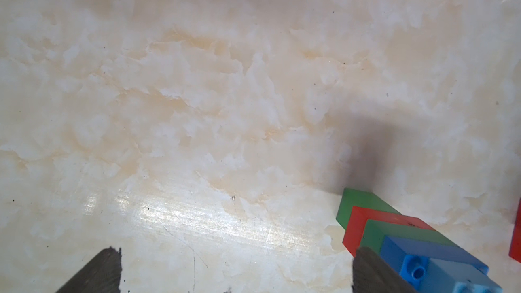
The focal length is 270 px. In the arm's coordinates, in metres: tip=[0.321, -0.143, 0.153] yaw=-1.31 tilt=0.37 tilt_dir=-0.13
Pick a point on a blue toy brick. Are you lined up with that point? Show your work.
Blue toy brick: at (458, 289)
Spot straight below the gripper: (207, 155)
Offset right in the image ≈ 0.128 m
Offset up in the image ≈ -0.044 m
Image right, in the arm's axes = (cos(yaw), sin(yaw)) = (cos(-1.31), sin(-1.31)) = (0.258, -0.966)
Image up, in the arm's axes = (-sin(yaw), cos(yaw)) = (0.966, 0.258)
Move = offset right × image right + offset up × image up = 0.128 × (0.258, -0.966) + (-0.044) × (0.966, 0.258) = (-0.009, -0.135) m
Goal = tip + move = (0.321, -0.143) + (-0.009, -0.135) = (0.312, -0.278) m
Length of the move = √((-0.009)² + (-0.135)²) = 0.135 m
Lined up (within 0.02 m)? 0.135 ≥ 0.02, so no
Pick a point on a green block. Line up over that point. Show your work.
Green block: at (355, 198)
Spot straight below the gripper: (207, 155)
Offset right in the image ≈ 0.133 m
Offset up in the image ≈ -0.040 m
Image right, in the arm's axes = (cos(yaw), sin(yaw)) = (cos(-1.31), sin(-1.31)) = (0.258, -0.966)
Image up, in the arm's axes = (-sin(yaw), cos(yaw)) = (0.966, 0.258)
Move = offset right × image right + offset up × image up = 0.133 × (0.258, -0.966) + (-0.040) × (0.966, 0.258) = (-0.004, -0.139) m
Goal = tip + move = (0.321, -0.143) + (-0.004, -0.139) = (0.317, -0.282) m
Length of the move = √((-0.004)² + (-0.139)²) = 0.139 m
Already lined up (within 0.02 m)? 0.139 ≥ 0.02, so no
